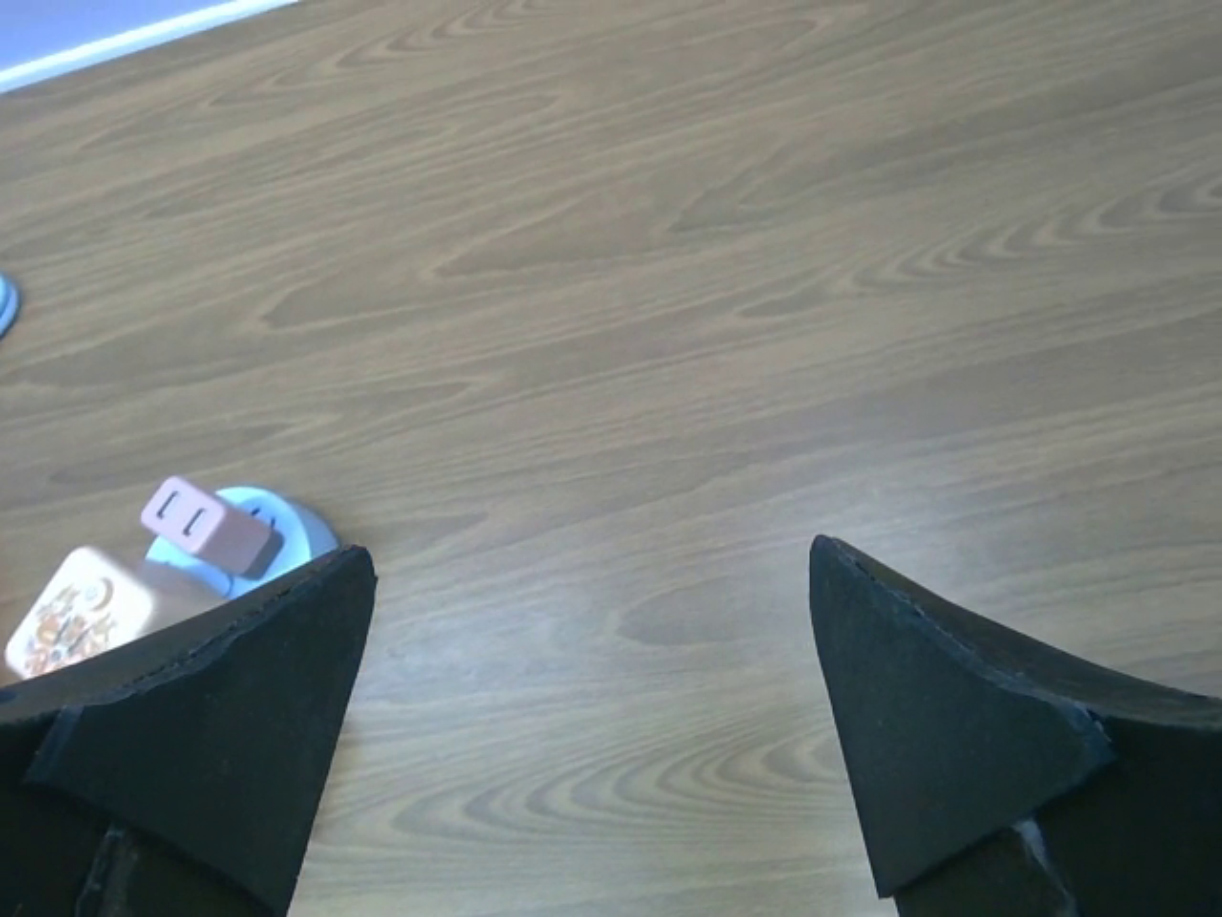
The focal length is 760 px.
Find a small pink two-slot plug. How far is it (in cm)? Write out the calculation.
Position in the image: (193, 522)
Edges: (152, 499), (265, 555)
Apparent size = √((265 - 152)² + (555 - 499)²) = 126 px
Actual size ≈ 5.3 cm
Depth = focal length · actual size / apparent size = 760 · 5.3 / 126 = 32.0 cm
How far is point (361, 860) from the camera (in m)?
0.343
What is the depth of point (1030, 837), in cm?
7.0
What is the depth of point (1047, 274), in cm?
35.7
